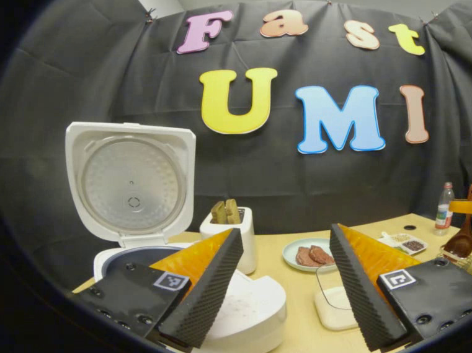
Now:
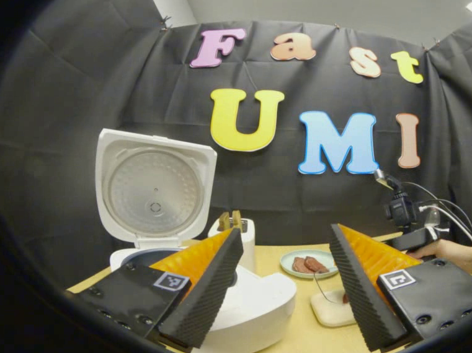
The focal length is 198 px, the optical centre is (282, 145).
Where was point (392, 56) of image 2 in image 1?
[390, 28]
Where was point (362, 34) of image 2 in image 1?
[356, 8]
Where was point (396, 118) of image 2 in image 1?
[400, 90]
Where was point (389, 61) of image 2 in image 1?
[387, 33]
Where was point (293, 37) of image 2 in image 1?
[282, 14]
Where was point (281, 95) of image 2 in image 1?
[273, 72]
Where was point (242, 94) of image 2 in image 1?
[233, 74]
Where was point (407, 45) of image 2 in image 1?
[404, 18]
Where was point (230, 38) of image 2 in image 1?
[217, 21]
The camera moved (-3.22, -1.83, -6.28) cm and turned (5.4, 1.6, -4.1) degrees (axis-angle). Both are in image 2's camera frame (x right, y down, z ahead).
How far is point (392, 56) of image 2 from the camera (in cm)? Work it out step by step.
In image 1: (390, 28)
Lens distortion: too large to triangulate
Depth ≈ 98.0 cm
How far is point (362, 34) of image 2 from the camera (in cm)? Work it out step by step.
In image 1: (356, 8)
Lens distortion: too large to triangulate
Depth ≈ 102.1 cm
